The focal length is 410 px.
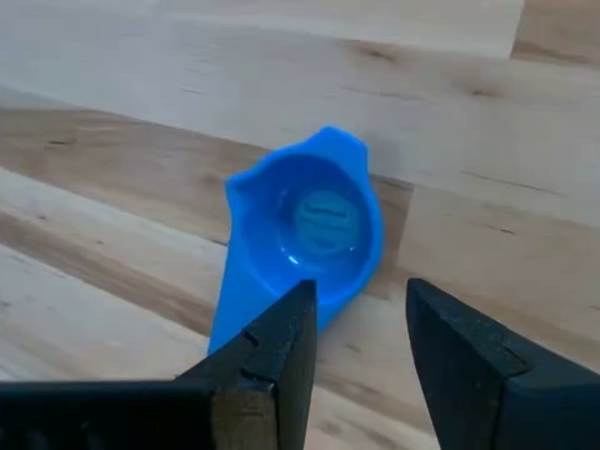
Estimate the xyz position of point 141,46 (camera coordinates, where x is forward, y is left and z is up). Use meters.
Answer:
(0.182, 0.069, 0.078)

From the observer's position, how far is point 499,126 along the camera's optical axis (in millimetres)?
123

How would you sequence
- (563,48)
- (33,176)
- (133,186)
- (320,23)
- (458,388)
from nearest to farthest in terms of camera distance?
1. (458,388)
2. (563,48)
3. (320,23)
4. (133,186)
5. (33,176)

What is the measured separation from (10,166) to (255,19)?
0.549 ft

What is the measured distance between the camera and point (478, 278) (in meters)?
0.131

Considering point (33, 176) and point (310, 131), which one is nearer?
point (310, 131)

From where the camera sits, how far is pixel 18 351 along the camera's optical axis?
251mm

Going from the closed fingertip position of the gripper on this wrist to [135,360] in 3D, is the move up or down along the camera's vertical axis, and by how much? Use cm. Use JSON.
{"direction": "down", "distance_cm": 4.9}

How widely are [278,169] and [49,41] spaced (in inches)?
6.09

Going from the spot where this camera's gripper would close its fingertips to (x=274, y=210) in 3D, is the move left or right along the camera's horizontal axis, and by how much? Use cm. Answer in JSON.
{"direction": "left", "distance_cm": 2.7}

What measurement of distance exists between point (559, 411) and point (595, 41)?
0.112 meters

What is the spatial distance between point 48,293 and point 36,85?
110 mm

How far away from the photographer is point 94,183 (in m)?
0.205

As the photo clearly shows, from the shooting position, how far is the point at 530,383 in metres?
0.054

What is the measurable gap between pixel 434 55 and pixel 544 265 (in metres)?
0.076

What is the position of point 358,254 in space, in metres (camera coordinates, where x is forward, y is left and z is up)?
(0.134, -0.019, -0.010)

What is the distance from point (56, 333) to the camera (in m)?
0.233

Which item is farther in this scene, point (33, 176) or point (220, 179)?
point (33, 176)

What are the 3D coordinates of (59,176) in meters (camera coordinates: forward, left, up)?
(0.216, 0.123, 0.025)

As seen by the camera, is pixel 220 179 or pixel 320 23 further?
pixel 220 179

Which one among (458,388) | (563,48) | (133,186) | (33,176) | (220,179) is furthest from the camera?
(33,176)

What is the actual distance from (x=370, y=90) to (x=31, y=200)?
7.62 inches

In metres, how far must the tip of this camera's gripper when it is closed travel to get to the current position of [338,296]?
0.024

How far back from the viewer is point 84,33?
196mm

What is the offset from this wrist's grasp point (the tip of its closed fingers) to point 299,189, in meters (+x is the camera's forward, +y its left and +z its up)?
(0.028, 0.018, 0.031)

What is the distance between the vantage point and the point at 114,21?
0.187 m

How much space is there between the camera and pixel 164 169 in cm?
18.4
